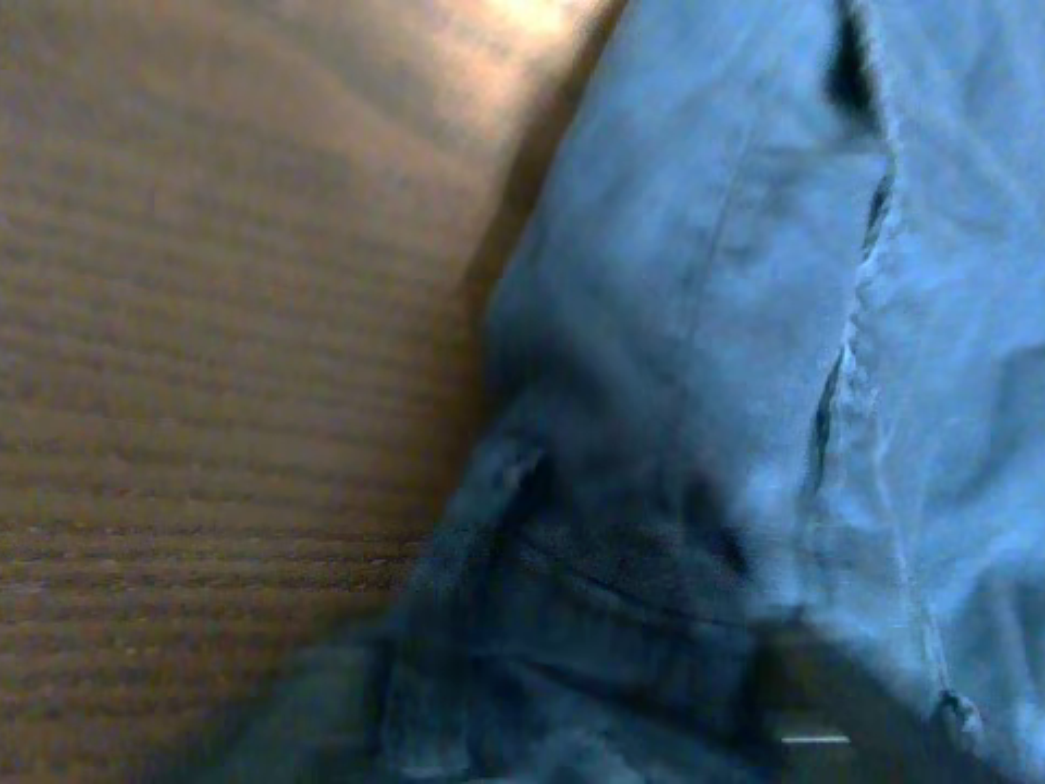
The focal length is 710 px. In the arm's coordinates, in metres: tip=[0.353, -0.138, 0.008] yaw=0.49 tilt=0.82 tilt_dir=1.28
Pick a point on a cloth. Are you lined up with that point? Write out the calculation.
Cloth: pixel (763, 447)
Going straight down, the gripper lands at: (520, 625)
Offset right in the picture ≈ 0.053 m
Offset up in the picture ≈ 0.026 m
Picture right, in the arm's axes = (cos(yaw), sin(yaw)) = (cos(0.49), sin(0.49)) = (0.882, 0.471)
Picture up, in the arm's axes = (-sin(yaw), cos(yaw)) = (-0.471, 0.882)
Move = offset right × picture right + offset up × picture up = 0.053 × (0.882, 0.471) + 0.026 × (-0.471, 0.882) = (0.034, 0.048) m
Target = tip + move = (0.353, -0.138) + (0.034, 0.048) = (0.387, -0.090) m
Distance to move = √(0.034² + 0.048²) = 0.059 m
Lined up (within 0.02 m)? 0.059 ≥ 0.02, so no
